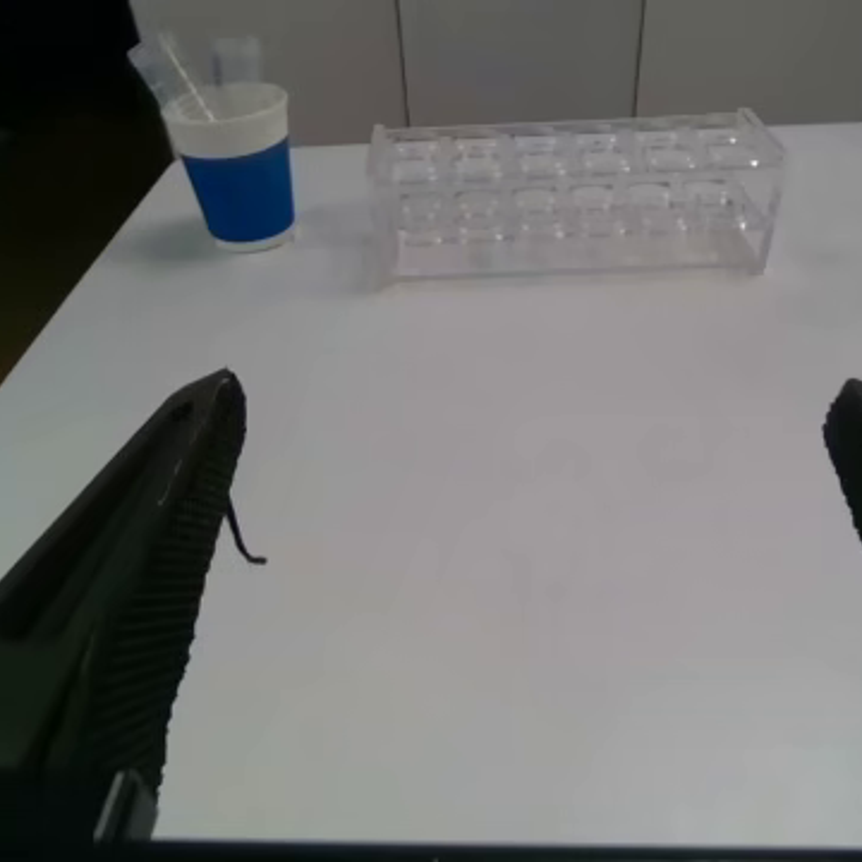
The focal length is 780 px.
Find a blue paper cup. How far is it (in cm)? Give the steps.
Location: (228, 130)
Edge pixels: (223, 84), (234, 249)
Span in pixels = √((234 − 223)² + (249 − 84)²) = 165 px
True span ≈ 10.5 cm
Depth = focal length × true span / span in pixels = 780 × 10.5 / 165 = 49.6 cm
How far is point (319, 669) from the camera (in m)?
0.281
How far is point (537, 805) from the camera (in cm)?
24.2
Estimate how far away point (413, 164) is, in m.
0.467
